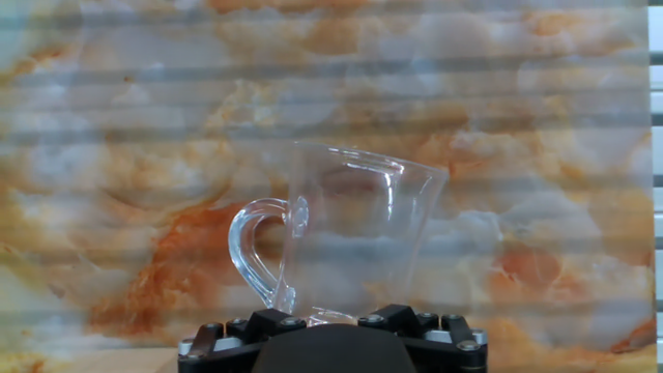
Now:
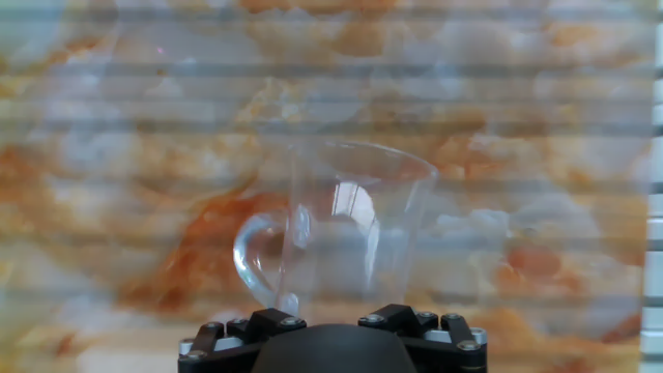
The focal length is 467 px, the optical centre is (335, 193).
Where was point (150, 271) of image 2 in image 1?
[121, 289]
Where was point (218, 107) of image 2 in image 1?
[187, 114]
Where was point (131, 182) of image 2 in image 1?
[99, 195]
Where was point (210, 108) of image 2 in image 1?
[180, 115]
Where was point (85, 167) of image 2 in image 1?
[53, 181]
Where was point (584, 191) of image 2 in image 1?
[579, 186]
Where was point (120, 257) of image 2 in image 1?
[90, 274]
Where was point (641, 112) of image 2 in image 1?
[636, 100]
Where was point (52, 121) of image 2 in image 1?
[19, 136]
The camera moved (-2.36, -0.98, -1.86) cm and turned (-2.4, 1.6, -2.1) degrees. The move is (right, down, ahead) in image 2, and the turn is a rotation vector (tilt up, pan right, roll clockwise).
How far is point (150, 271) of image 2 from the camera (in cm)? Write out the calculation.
Same point in image 1: (121, 289)
Lens distortion: small
Corrected for the turn = (121, 289) rotated by (2.4, -1.6, 2.1) degrees = (104, 262)
Disparity in x = 104 - 150 = -46 px
Pixels from centre = 104 - 335 = -231 px
Depth = (focal length · move right - pixels from centre · move ahead) / disparity = (467 · (-2.36) - (-231) · (-1.86)) / (-46) = (-1102.12 - 429.66) / (-46) = -1531.78 / (-46) = 33.3 cm
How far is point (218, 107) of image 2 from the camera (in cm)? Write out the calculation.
Same point in image 1: (187, 114)
Lens distortion: small
Corrected for the turn = (187, 114) rotated by (2.4, -1.6, 2.1) degrees = (175, 87)
Disparity in x = 175 - 218 = -43 px
Pixels from centre = 175 - 335 = -160 px
Depth = (focal length · move right - pixels from centre · move ahead) / disparity = (467 · (-2.36) - (-160) · (-1.86)) / (-43) = (-1102.12 - 297.6) / (-43) = -1399.72 / (-43) = 32.6 cm
